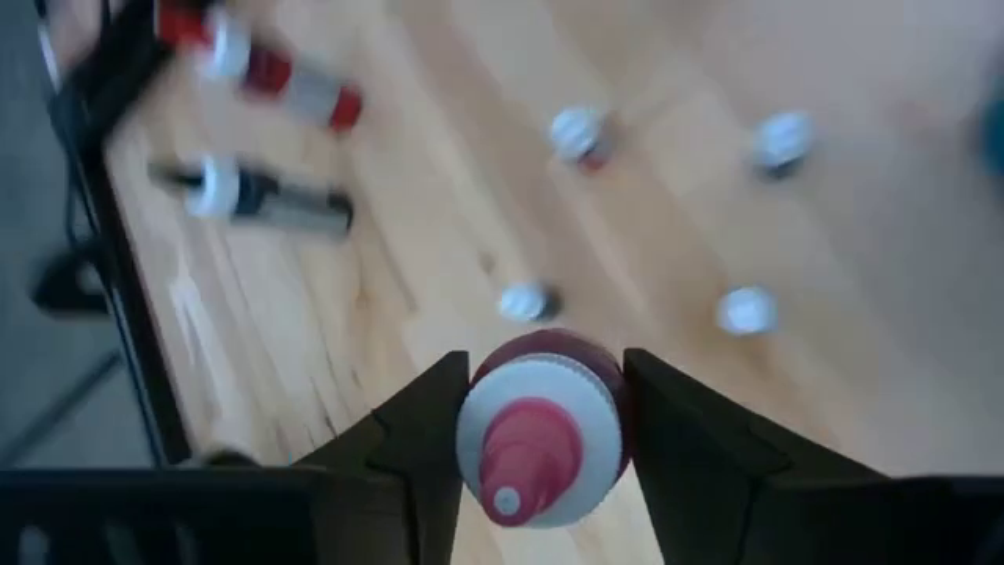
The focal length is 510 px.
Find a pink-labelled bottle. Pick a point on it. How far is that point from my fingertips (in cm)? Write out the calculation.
Where the fingertips would meet: at (553, 376), depth: about 11.0 cm
Pink-labelled bottle: at (276, 79), depth: about 27.9 cm
Ahead = object depth - fingertip depth = 27.9 - 11.0 = 16.9 cm
Right of the fingertips: about -13.7 cm
Down from the fingertips: about -13.4 cm
Straight-line distance = sqrt(ahead^2 + right^2 + down^2) = sqrt(16.9^2 + (-13.7)^2 + (-13.4)^2) = 25.6 cm
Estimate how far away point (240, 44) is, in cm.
25.9
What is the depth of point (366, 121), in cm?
33.2
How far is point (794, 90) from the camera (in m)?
0.222
